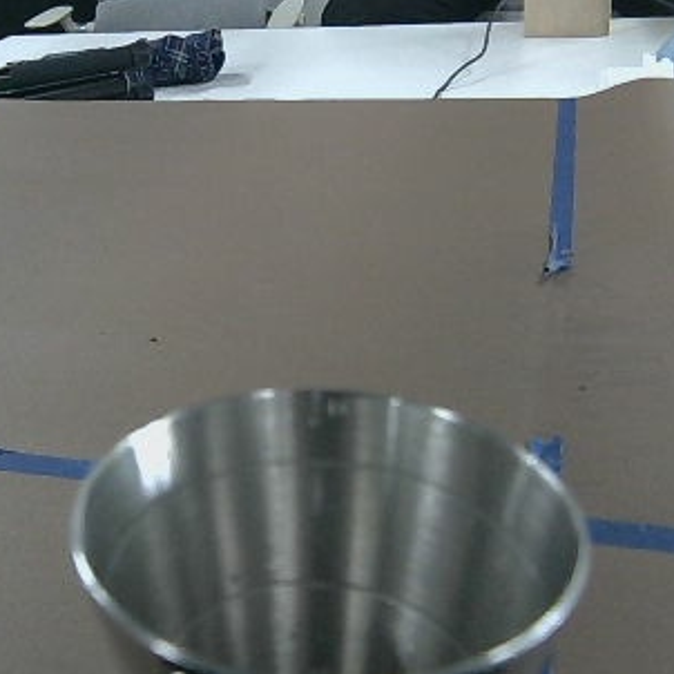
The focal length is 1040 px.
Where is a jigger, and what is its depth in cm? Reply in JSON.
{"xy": [333, 579], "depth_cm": 21.9}
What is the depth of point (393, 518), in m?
0.220
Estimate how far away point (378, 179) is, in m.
0.535
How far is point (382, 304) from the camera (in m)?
0.408
